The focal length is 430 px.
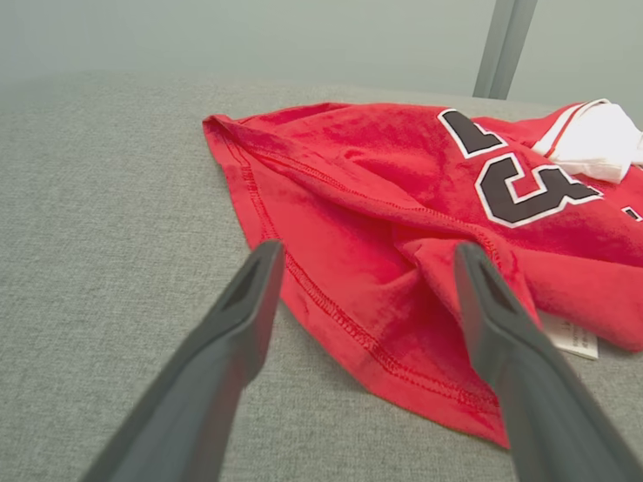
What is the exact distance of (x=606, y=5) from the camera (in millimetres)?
653

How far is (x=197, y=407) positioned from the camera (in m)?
0.069

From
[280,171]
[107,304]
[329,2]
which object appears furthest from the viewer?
[329,2]

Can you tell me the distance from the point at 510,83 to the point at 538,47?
7.5 centimetres

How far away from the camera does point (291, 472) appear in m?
0.164

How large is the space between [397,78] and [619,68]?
41.2 centimetres

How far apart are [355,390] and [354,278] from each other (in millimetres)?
51

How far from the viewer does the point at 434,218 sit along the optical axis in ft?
0.670

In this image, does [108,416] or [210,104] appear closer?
[108,416]

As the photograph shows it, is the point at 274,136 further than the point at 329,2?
No

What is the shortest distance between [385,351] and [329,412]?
3.5 cm

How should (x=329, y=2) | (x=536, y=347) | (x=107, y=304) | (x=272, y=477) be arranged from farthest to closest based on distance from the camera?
(x=329, y=2), (x=107, y=304), (x=272, y=477), (x=536, y=347)

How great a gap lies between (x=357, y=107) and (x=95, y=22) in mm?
645

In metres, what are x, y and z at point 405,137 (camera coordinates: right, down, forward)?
(0.058, -0.072, 0.286)

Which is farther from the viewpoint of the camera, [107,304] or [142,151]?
[142,151]

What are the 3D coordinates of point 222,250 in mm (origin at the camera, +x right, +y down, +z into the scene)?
(-54, 4, 241)

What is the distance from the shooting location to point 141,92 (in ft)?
1.345

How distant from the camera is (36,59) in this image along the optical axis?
77.6 centimetres

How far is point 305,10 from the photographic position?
69.3 cm

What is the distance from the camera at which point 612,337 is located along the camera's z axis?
0.189 meters

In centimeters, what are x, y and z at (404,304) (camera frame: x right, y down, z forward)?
(3.7, 2.8, 18.6)

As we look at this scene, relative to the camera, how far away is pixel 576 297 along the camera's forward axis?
188 mm

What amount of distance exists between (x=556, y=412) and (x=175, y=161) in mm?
294
